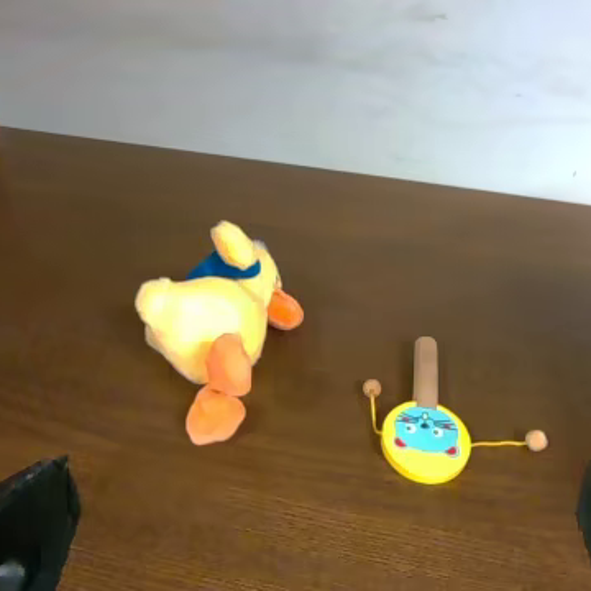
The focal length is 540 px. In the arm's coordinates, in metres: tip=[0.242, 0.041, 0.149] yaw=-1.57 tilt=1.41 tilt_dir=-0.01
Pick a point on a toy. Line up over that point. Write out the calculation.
Toy: at (207, 312)
Where the gripper would land: below the image
Offset right in the image ~ -0.063 m
Offset up in the image ~ 0.185 m
Image right, in the arm's axes = (cos(yaw), sin(yaw)) = (cos(-1.57), sin(-1.57)) = (0.001, -1.000)
Image up, in the arm's axes = (-sin(yaw), cos(yaw)) = (1.000, 0.001)
Move = offset right * image right + offset up * image up = -0.063 * (0.001, -1.000) + 0.185 * (1.000, 0.001) = (0.185, 0.063) m
Target = tip + move = (0.242, 0.041) + (0.185, 0.063) = (0.427, 0.104) m
Length of the move = sqrt(0.185**2 + 0.063**2) = 0.195 m
Lined up to begin with (within 0.02 m)? 0.195 >= 0.02, so no
